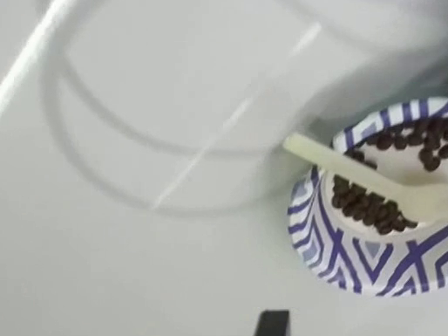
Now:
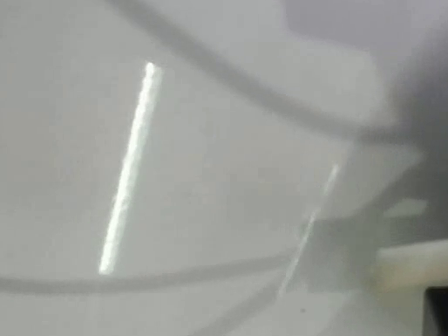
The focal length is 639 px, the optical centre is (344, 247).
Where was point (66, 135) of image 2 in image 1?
[90, 29]
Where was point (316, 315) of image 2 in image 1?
[195, 183]
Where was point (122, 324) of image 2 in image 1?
[76, 148]
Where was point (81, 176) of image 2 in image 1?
[89, 54]
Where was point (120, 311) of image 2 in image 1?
[78, 139]
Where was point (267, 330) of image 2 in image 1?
[162, 182]
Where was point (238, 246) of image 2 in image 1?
[163, 124]
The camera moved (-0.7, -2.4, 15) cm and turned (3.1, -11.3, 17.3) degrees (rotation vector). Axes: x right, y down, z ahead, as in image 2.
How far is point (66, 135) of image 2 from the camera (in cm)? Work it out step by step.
Match in image 1: (90, 29)
Lens distortion: small
Without the rotation = (90, 29) rotated by (-3.1, 11.3, -17.3) degrees = (184, 139)
Shift in x = 184 - 66 = 118 px
Pixels from centre = 184 - 344 = -160 px
Depth = (focal length * move right - pixels from centre * move ahead) / shift = (639 * (-0.7) - (-160) * 15) / 118 = (-447.3 - (-2400)) / 118 = 1952.7 / 118 = 16.5 cm
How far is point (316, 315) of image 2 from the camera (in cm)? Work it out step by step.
Match in image 1: (195, 183)
Lens distortion: small
Without the rotation = (195, 183) rotated by (-3.1, 11.3, -17.3) degrees = (315, 246)
Shift in y = 246 - 315 = -69 px
Pixels from centre = 246 - 247 = -1 px
Depth = (focal length * move down - pixels from centre * move ahead) / shift = (639 * (-2.4) - (-1) * 15) / (-69) = (-1533.6 - (-15)) / (-69) = -1518.6 / (-69) = 22.0 cm
